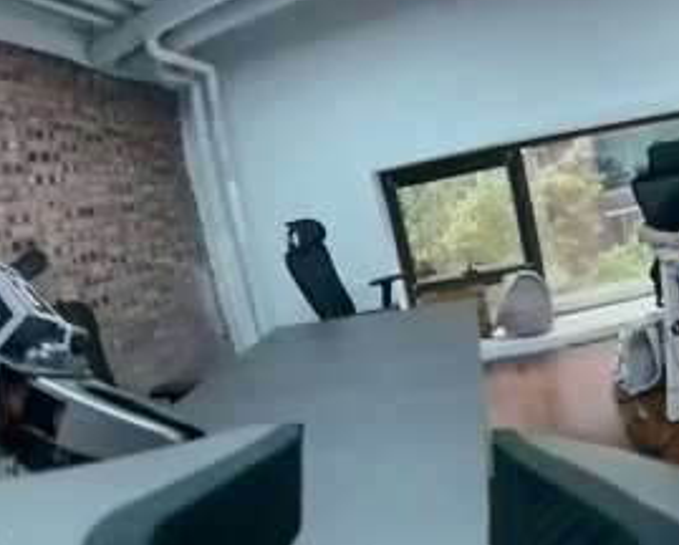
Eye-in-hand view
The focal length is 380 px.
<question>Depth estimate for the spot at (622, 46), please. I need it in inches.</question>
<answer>66.7 in from the camera.</answer>
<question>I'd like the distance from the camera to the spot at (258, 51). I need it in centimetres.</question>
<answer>The spot at (258, 51) sits about 234.7 cm away.</answer>
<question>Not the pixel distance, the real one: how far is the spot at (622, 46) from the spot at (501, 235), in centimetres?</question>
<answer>About 146.3 cm apart.</answer>
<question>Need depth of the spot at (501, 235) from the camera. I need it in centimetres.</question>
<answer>It's roughly 234.9 cm from the lens.</answer>
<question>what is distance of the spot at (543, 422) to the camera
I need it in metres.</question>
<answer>Somewhere near 1.543 m.</answer>
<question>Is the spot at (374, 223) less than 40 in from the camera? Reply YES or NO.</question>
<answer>NO</answer>
